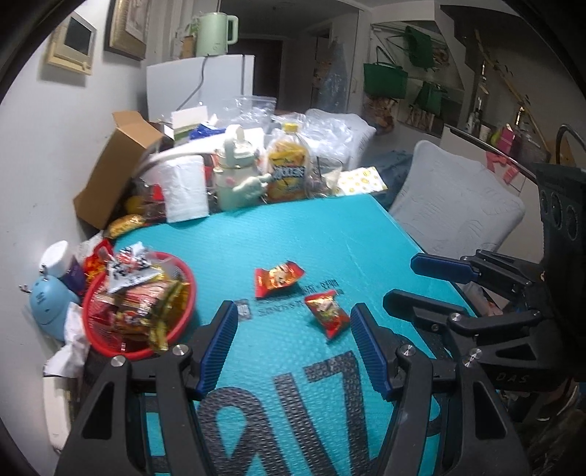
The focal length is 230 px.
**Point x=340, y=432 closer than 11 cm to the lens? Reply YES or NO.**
NO

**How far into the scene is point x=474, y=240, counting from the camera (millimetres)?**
About 506 mm

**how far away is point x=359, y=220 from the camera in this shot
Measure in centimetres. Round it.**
About 48 cm

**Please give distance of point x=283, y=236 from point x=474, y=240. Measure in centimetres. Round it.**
About 57 cm

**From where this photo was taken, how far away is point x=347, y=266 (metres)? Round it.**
About 0.39 m

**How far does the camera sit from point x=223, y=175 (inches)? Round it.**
About 17 in

